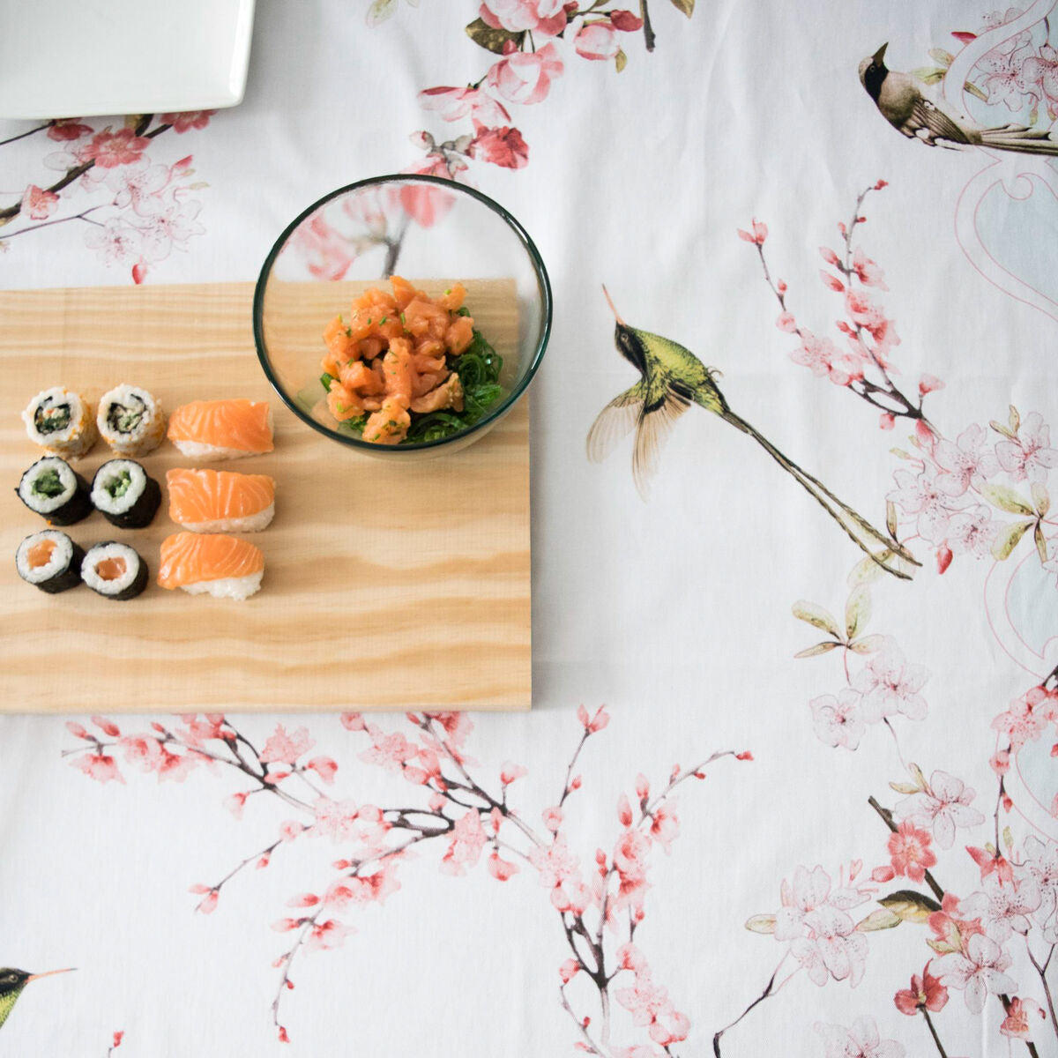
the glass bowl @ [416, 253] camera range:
29.1 inches.
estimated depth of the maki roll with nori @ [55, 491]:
27.4 inches.
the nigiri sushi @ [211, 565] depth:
27.0 inches.
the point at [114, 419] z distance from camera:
28.1 inches.
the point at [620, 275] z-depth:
30.5 inches.
